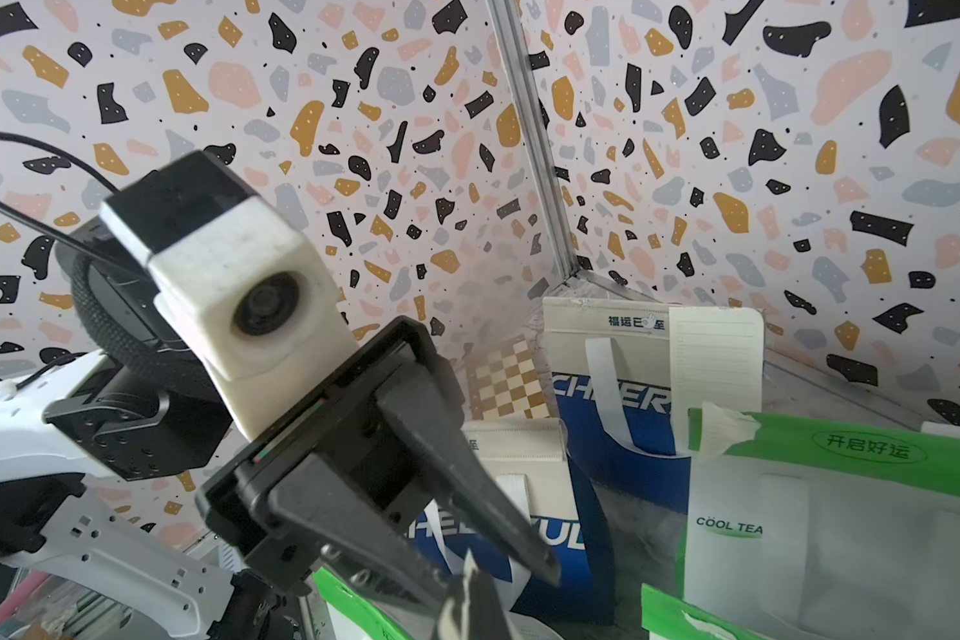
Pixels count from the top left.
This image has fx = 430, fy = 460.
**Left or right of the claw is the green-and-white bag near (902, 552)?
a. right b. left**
a. right

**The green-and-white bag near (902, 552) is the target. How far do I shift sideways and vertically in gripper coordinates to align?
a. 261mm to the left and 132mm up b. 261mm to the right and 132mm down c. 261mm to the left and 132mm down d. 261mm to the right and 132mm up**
b. 261mm to the right and 132mm down

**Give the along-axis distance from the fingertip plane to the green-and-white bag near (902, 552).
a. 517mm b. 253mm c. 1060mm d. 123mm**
d. 123mm

